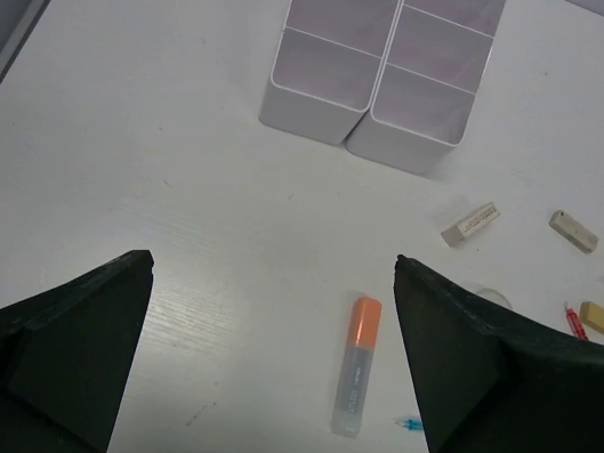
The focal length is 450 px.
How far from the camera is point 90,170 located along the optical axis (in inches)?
15.60

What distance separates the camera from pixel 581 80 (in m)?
0.589

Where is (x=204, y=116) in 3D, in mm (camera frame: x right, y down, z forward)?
(-96, -109, 439)

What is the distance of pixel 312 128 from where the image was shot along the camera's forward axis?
1.446ft

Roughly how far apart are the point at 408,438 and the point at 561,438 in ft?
1.232

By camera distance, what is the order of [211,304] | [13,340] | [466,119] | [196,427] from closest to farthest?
[13,340], [196,427], [211,304], [466,119]

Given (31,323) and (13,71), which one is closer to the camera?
(31,323)

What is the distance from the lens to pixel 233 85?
1.502 ft

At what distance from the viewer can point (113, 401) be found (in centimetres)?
12.0

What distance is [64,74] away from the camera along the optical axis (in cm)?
41.5

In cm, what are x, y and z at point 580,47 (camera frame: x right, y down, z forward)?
(38.0, -24.5, 61.0)

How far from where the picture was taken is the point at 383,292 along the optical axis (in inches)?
17.01

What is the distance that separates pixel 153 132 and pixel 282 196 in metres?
0.137

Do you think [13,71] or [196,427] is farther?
[13,71]

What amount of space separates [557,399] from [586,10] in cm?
76.1

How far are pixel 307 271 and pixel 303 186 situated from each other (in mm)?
84

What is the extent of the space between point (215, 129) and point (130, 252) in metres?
0.317

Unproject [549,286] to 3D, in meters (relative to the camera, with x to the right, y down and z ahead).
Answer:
(0.262, 0.064, 0.481)

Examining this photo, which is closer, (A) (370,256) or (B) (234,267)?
(B) (234,267)

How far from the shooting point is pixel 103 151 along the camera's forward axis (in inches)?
15.91

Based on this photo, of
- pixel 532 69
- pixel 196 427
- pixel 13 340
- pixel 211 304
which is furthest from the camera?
pixel 532 69

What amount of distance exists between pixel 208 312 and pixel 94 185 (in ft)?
0.500

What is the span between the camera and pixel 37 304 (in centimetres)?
9.6
